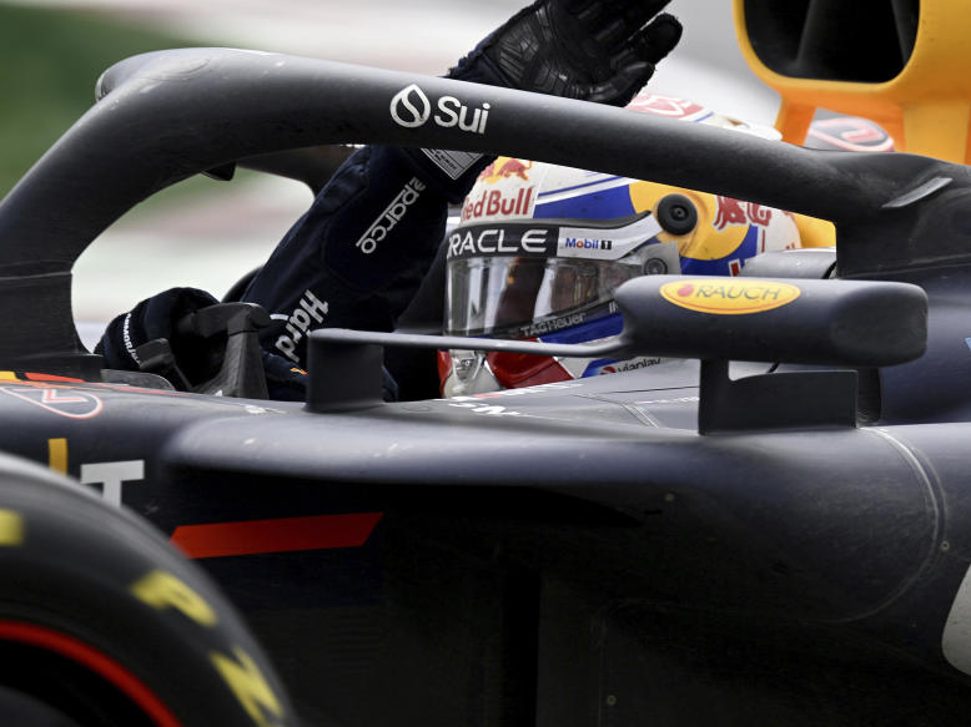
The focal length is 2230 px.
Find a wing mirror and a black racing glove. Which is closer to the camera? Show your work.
Wing mirror: pixel (702, 336), depth ≈ 139.1 cm
Black racing glove: pixel (582, 38), depth ≈ 185.2 cm
Depths: 139.1 < 185.2
Answer: wing mirror
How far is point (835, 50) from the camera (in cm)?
215.4
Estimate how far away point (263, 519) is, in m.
1.443
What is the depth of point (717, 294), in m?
1.404
